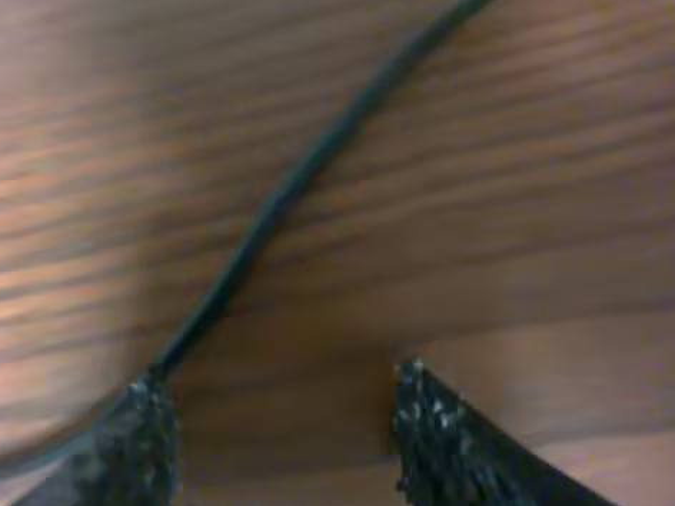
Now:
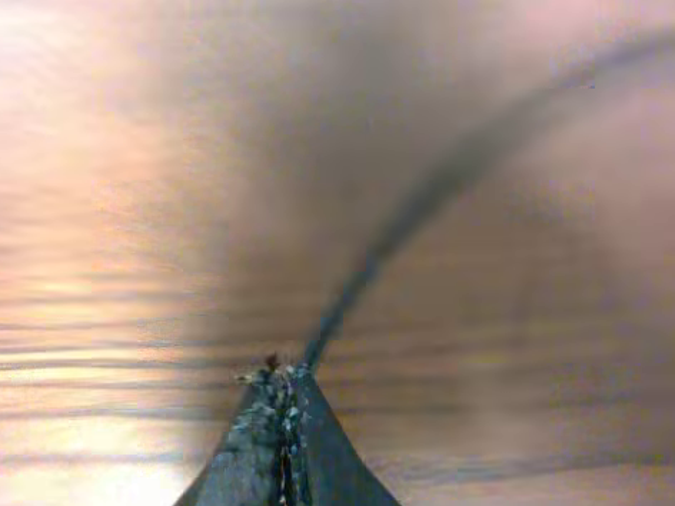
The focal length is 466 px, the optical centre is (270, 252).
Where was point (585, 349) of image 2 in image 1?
[398, 208]
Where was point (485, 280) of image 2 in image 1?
[272, 140]
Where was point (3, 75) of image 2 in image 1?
out of view
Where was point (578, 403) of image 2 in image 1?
[392, 276]
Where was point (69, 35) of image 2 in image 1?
out of view
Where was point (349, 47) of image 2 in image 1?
out of view
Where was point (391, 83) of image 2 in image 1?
out of view
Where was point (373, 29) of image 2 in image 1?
out of view
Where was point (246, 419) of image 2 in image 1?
on the gripper
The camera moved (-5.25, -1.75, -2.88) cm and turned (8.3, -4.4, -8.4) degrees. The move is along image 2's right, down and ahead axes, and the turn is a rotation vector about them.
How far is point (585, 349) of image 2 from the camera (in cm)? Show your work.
Same point in image 1: (398, 208)
Lens distortion: small
Corrected for the turn = (398, 208) rotated by (-8.3, 4.4, 8.4) degrees = (438, 298)
Disparity in x = 438 - 585 = -147 px
Pixels from centre = 438 - 270 = 168 px
Depth = (focal length * move right - pixels from centre * move ahead) / disparity = (466 * (-5.25) - 168 * (-2.88)) / (-147) = (-2446.5 - (-483.84)) / (-147) = -1962.66 / (-147) = 13.4 cm
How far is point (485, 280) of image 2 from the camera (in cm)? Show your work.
Same point in image 1: (272, 140)
Lens distortion: small
Corrected for the turn = (272, 140) rotated by (-8.3, 4.4, 8.4) degrees = (319, 213)
Disparity in x = 319 - 485 = -166 px
Pixels from centre = 319 - 270 = 49 px
Depth = (focal length * move right - pixels from centre * move ahead) / disparity = (466 * (-5.25) - 49 * (-2.88)) / (-166) = (-2446.5 - (-141.12)) / (-166) = -2305.38 / (-166) = 13.9 cm
